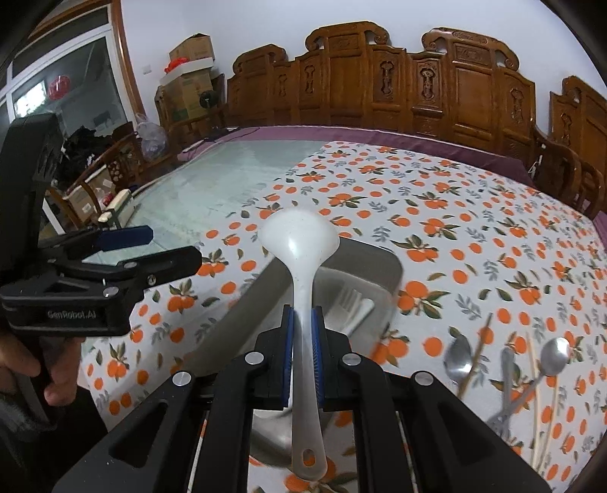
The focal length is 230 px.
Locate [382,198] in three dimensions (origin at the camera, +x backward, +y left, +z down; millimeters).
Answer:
(-378, -139, -99)

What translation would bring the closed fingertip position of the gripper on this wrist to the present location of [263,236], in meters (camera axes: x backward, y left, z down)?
(-0.026, 0.027, -0.049)

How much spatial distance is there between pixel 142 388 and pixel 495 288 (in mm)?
438

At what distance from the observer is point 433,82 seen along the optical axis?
2.546 ft

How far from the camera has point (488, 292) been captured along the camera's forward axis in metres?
0.212

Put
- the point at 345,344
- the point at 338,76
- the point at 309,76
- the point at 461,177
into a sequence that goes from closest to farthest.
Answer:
the point at 345,344 < the point at 461,177 < the point at 338,76 < the point at 309,76

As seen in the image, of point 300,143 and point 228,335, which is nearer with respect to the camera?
point 228,335

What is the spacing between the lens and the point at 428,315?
0.703ft

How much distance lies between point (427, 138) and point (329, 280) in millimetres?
1075

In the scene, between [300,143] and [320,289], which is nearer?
[320,289]

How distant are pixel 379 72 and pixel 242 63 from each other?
1095 millimetres

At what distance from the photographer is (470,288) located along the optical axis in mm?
223

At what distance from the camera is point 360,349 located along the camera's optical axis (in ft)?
0.663

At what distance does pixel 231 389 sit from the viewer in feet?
0.205

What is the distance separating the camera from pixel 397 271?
0.681 ft

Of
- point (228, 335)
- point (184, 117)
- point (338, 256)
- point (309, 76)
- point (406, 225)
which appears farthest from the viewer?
point (184, 117)

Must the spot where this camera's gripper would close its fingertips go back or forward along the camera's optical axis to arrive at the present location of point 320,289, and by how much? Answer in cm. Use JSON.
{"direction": "forward", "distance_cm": 13.2}

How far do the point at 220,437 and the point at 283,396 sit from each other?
2.7 cm

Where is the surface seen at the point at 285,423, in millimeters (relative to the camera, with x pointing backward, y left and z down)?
(-163, 14, 144)

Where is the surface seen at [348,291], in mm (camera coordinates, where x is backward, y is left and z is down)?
(-252, -51, 39)

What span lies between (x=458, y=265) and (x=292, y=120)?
4.741ft

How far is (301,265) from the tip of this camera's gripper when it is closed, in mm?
32

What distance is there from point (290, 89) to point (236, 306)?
1.540 m

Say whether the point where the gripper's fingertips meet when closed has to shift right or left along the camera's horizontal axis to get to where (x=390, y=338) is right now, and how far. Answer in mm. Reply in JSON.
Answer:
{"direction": "right", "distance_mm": 85}

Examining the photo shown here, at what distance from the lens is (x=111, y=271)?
0.080m

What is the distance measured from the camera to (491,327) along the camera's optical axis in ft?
0.600
